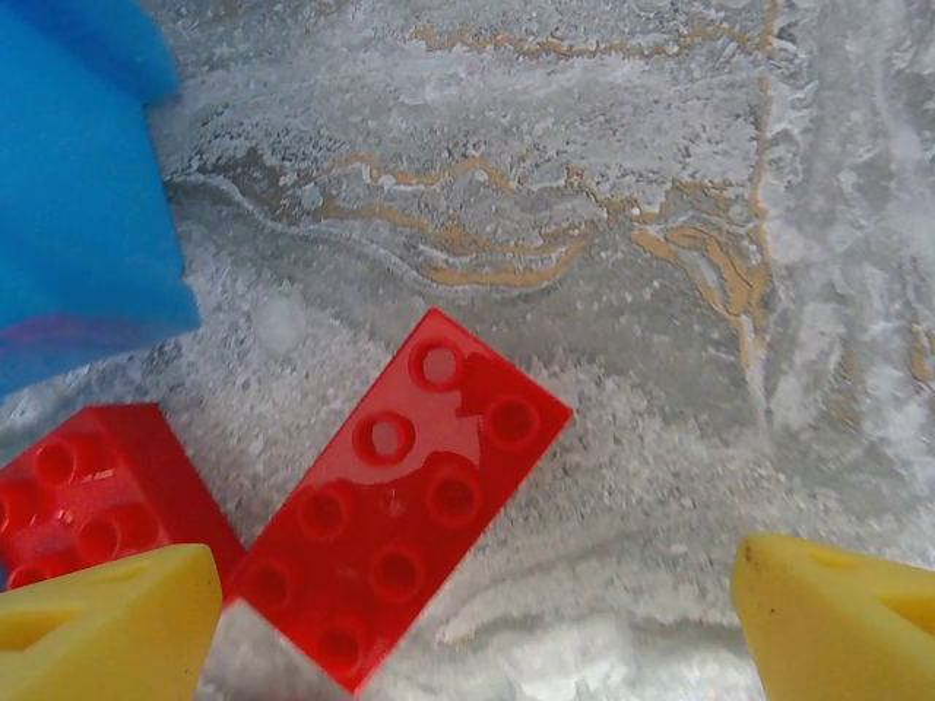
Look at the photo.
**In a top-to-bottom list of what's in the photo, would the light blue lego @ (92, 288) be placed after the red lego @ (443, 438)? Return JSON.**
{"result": "no"}

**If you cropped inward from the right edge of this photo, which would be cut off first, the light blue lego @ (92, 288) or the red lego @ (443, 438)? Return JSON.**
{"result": "the red lego"}

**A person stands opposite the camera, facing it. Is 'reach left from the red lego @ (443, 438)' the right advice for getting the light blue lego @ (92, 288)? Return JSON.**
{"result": "no"}

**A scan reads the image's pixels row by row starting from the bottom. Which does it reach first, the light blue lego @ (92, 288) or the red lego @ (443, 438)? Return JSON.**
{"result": "the red lego"}

